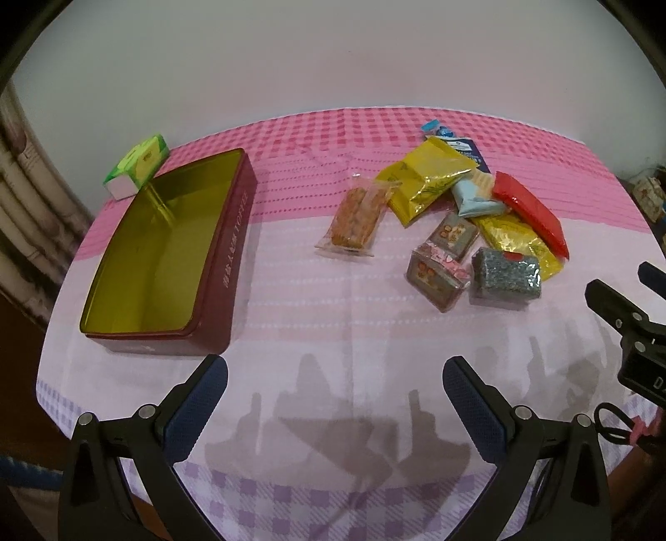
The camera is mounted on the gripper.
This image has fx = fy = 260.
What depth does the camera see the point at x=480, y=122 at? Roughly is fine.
around 0.35 m
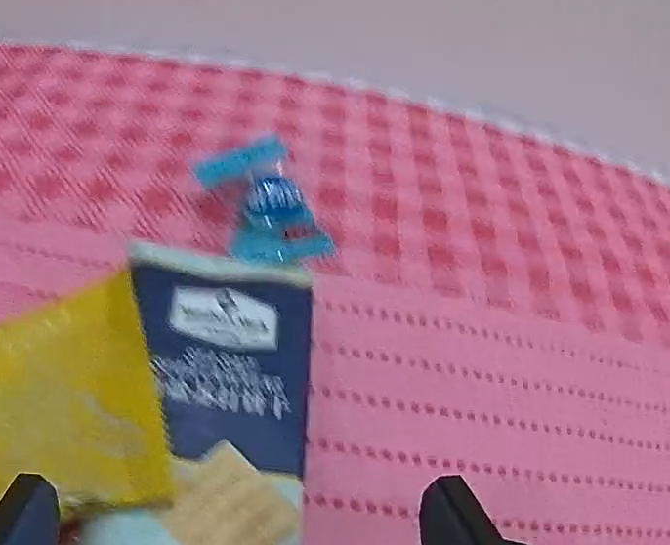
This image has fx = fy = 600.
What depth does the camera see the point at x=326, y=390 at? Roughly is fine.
around 0.21 m
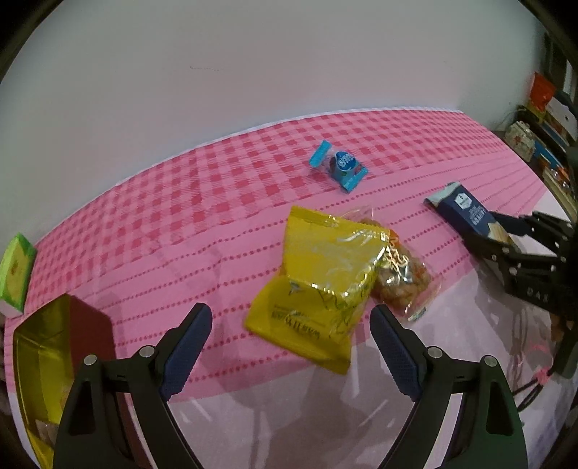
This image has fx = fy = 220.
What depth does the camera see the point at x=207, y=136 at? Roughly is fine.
around 0.28 m
